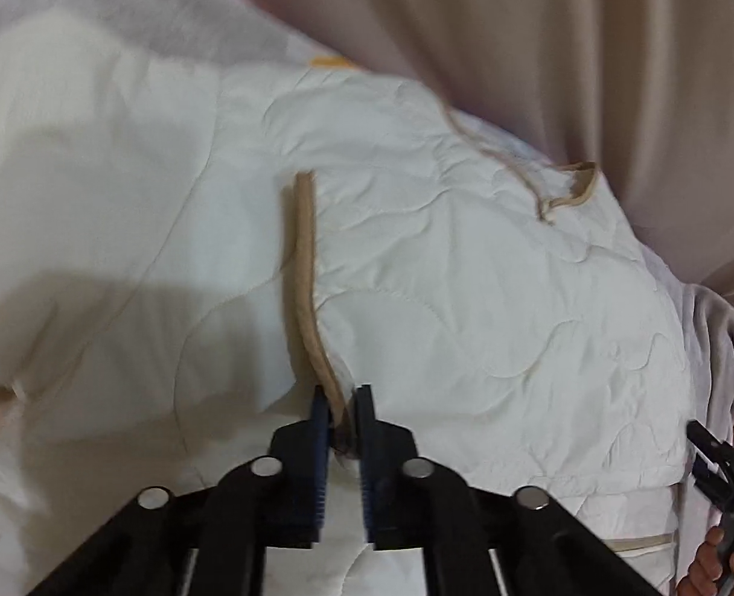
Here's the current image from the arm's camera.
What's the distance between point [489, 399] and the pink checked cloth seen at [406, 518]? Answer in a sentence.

I can't see the pink checked cloth here.

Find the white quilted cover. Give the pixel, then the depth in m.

[453, 282], 0.170 metres

